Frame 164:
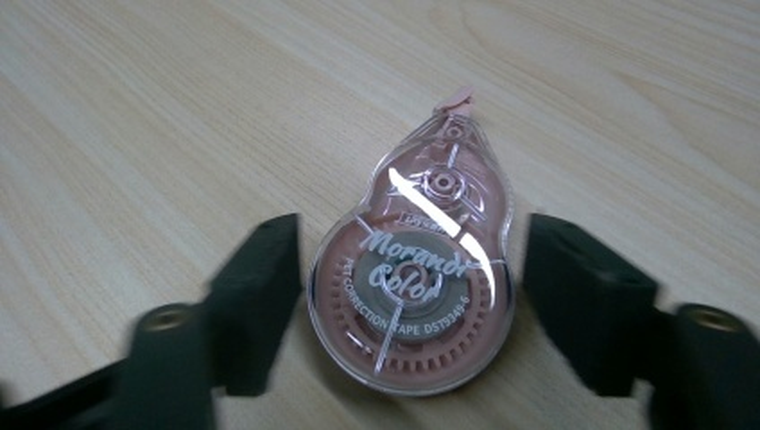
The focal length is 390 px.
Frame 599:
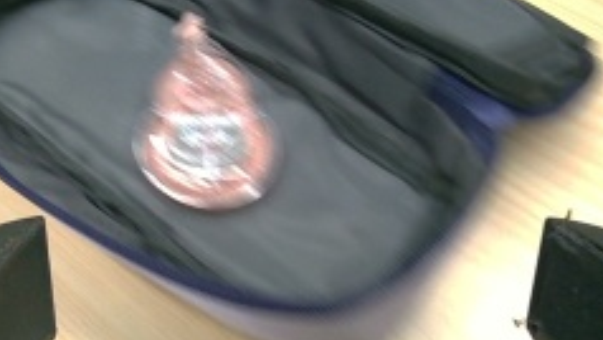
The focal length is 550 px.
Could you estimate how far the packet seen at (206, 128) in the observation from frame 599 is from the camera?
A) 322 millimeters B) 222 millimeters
B) 222 millimeters
